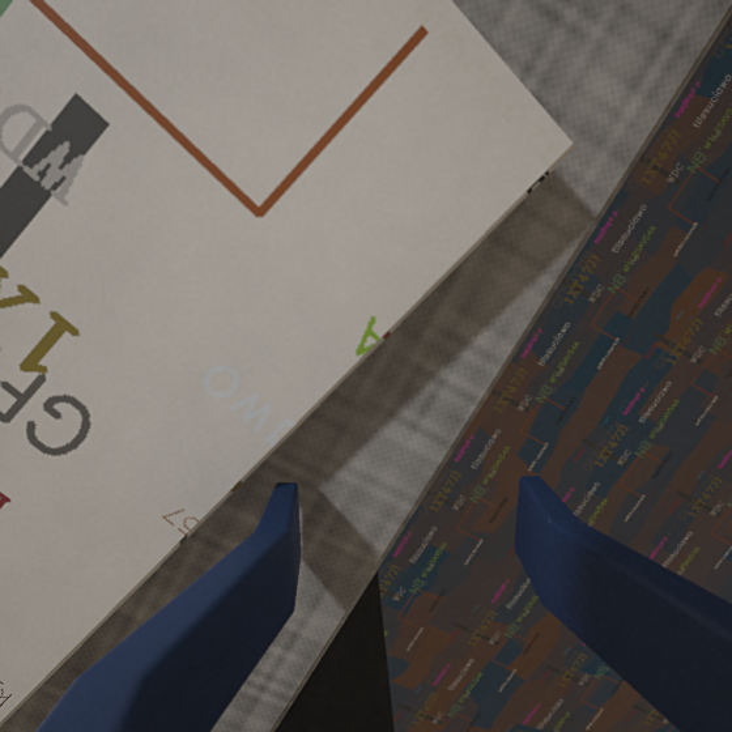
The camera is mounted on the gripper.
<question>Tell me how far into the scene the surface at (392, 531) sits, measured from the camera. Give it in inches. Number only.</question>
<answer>5.6</answer>
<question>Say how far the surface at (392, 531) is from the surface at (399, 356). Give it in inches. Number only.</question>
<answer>1.8</answer>
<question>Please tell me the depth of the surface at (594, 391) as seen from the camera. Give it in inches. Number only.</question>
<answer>44.9</answer>
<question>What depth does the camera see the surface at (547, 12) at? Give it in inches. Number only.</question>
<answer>4.4</answer>
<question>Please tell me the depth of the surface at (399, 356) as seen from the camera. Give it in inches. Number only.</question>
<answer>5.1</answer>
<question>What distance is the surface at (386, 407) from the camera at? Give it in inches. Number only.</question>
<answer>5.2</answer>
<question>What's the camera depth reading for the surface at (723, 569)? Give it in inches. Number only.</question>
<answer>49.8</answer>
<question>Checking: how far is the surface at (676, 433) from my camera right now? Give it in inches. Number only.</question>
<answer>46.2</answer>
